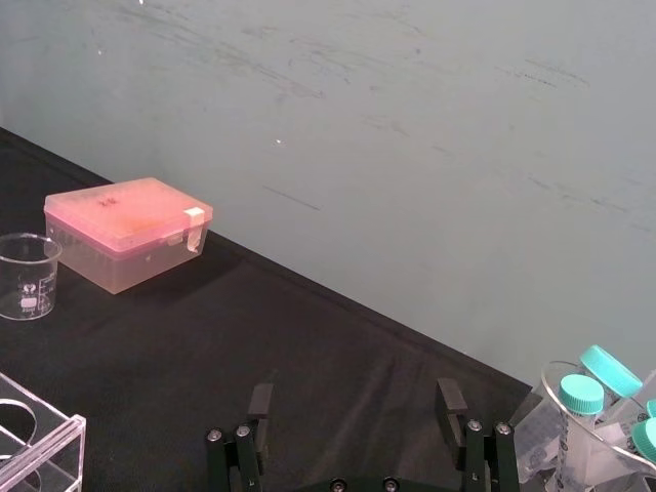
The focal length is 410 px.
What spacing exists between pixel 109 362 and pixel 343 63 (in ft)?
1.786

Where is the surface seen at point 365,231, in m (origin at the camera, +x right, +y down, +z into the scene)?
(0.059, -0.038, 0.711)

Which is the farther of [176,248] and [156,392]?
[176,248]

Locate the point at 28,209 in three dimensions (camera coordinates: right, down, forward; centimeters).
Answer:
(-30.1, -4.3, 39.6)

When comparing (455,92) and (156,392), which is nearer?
(156,392)

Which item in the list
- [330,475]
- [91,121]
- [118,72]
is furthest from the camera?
[91,121]

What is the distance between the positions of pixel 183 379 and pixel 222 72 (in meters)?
0.590

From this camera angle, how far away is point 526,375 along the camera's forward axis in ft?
2.285

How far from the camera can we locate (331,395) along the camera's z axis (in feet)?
1.022

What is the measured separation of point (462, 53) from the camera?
1.879 feet

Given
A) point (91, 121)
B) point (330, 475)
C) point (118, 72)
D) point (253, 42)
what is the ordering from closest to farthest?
point (330, 475), point (253, 42), point (118, 72), point (91, 121)

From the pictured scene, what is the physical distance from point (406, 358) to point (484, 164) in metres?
0.363

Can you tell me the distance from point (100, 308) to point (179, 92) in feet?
1.823

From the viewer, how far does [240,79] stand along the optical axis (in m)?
0.695

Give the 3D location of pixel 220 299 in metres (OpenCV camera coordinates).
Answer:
(-0.102, 0.043, 0.369)

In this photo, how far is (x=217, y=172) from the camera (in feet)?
2.528

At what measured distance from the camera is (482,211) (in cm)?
63.3

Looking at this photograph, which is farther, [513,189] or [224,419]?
[513,189]

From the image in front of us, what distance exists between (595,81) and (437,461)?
1.729 feet

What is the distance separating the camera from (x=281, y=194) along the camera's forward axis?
0.742 meters

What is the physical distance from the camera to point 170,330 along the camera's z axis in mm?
315

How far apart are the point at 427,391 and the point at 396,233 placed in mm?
375

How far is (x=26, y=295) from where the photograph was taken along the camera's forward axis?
0.879ft
